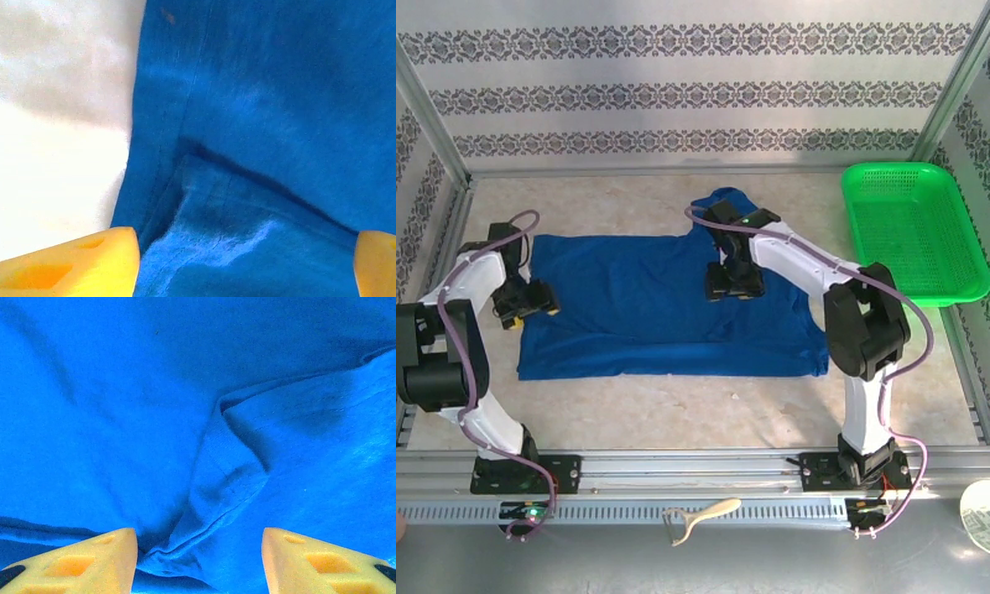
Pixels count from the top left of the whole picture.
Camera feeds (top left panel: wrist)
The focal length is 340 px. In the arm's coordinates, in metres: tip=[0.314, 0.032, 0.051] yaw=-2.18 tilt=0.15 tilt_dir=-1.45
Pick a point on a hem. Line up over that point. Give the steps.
Hem: pixel (160, 164)
Spot straight below the gripper: (237, 190)
Gap right in the image ≈ -0.028 m
Gap up in the image ≈ 0.009 m
Image right, in the arm's axes = (cos(yaw), sin(yaw)) = (cos(-2.18), sin(-2.18)) = (-0.572, -0.820)
Image up, in the arm's axes = (-sin(yaw), cos(yaw)) = (0.820, -0.572)
Move = gap right × image right + gap up × image up = -0.028 × (-0.572, -0.820) + 0.009 × (0.820, -0.572) = (0.023, 0.018) m
New position = tip + move = (0.314, 0.032) + (0.023, 0.018) = (0.337, 0.050) m
Distance to move = √(0.023² + 0.018²) = 0.029 m
Lined up already (within 0.02 m)? 0.029 ≥ 0.02, so no
